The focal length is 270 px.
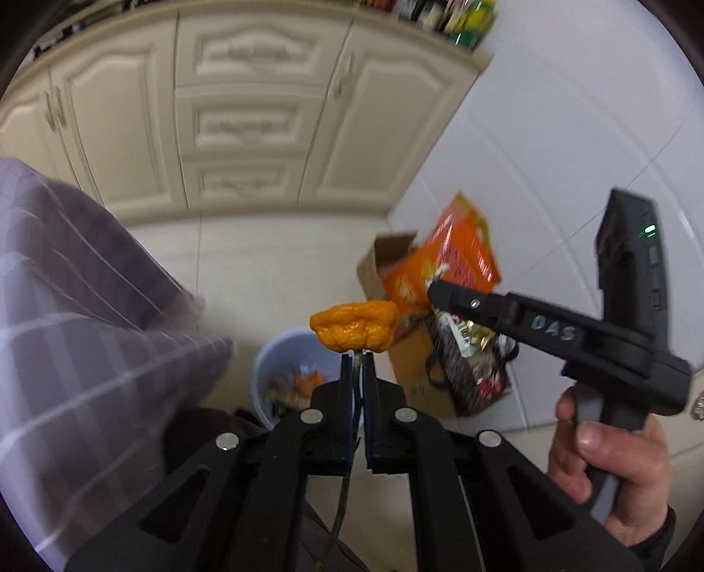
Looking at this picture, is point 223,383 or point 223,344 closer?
point 223,344

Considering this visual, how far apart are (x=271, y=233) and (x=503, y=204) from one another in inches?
30.62

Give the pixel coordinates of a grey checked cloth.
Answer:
[66, 308]

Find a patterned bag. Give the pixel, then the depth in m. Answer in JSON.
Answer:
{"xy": [471, 361], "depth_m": 0.631}

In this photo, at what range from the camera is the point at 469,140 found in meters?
0.665

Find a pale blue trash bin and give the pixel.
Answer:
(282, 352)

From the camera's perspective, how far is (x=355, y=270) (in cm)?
99.9

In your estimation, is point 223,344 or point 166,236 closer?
point 223,344

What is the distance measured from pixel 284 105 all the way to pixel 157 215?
599 mm

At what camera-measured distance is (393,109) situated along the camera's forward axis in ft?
2.156

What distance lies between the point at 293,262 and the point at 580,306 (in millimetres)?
877

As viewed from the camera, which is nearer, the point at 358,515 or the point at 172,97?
the point at 172,97

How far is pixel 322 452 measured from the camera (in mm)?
68

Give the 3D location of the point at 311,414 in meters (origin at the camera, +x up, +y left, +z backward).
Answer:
(-0.037, 0.013, -0.078)

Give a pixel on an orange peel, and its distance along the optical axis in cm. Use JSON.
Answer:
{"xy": [354, 324], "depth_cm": 11.3}

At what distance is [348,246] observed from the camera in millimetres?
1041

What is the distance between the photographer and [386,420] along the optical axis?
81 mm

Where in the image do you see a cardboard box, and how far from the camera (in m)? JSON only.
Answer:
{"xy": [414, 352], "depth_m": 0.732}

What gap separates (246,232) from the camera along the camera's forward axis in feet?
3.004

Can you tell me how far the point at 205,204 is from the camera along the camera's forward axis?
0.809 m

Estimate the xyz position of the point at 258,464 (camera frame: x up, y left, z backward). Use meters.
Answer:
(-0.049, 0.028, -0.064)

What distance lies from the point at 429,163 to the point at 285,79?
1.869ft
